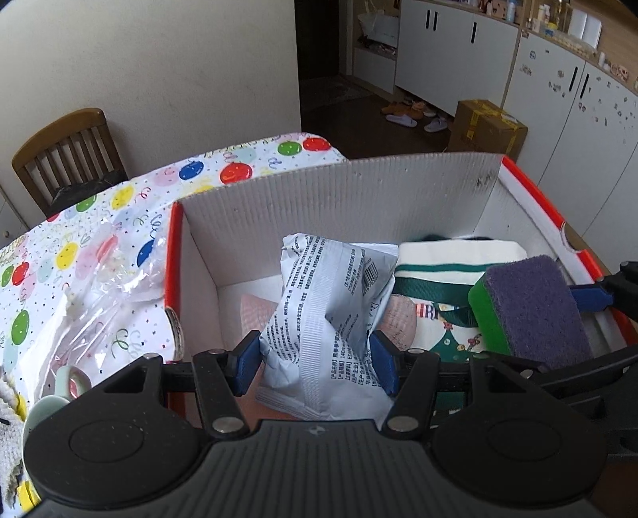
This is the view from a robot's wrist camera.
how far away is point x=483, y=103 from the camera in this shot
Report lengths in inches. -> Its depth is about 52.1 inches.
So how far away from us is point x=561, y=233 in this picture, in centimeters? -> Roughly 16.9 centimeters from the viewpoint.
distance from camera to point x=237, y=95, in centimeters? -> I'd estimate 95.2 centimeters.
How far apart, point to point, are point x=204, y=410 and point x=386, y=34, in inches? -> Roughly 108.5 inches.
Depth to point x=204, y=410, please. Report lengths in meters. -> Its depth is about 0.065 meters.
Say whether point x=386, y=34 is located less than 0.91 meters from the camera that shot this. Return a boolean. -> False
